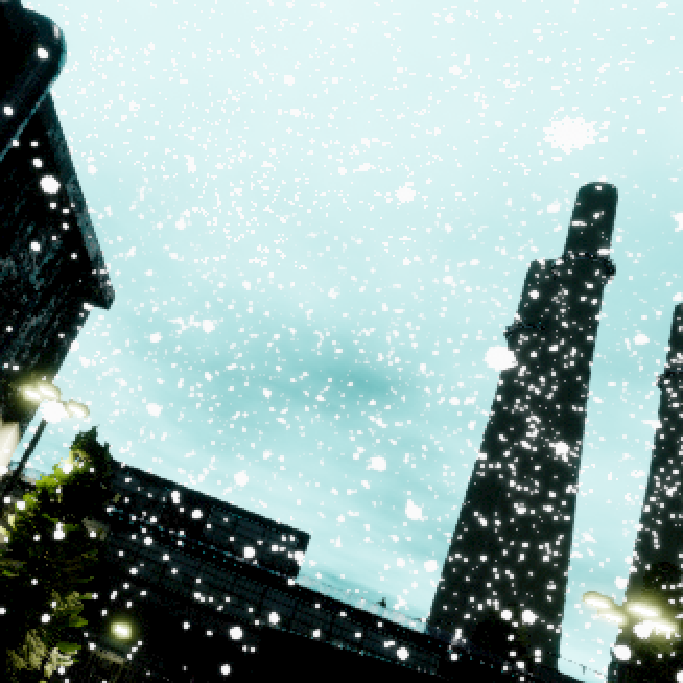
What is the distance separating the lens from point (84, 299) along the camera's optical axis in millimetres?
25467

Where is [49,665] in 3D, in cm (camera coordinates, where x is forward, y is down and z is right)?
(1964, 1045, -939)

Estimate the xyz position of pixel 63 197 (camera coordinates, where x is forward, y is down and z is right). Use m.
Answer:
(20.75, -4.70, -9.12)

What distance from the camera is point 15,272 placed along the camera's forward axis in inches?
818

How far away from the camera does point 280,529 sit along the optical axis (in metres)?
28.7

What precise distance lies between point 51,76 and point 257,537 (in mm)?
20040

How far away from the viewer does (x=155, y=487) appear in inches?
1138

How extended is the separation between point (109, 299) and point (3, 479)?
860 centimetres

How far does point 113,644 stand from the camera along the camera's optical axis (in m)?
23.0

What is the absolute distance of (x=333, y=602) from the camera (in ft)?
80.9

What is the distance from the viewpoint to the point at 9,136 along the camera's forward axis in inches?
591

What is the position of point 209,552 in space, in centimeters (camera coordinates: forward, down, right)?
(2480, 814, -513)

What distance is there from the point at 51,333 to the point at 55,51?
11.5 metres

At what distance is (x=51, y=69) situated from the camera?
1605cm

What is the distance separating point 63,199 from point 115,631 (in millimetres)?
15584

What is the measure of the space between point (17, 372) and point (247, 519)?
1185 centimetres

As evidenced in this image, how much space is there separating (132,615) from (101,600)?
133 centimetres

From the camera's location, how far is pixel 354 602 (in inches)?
1087
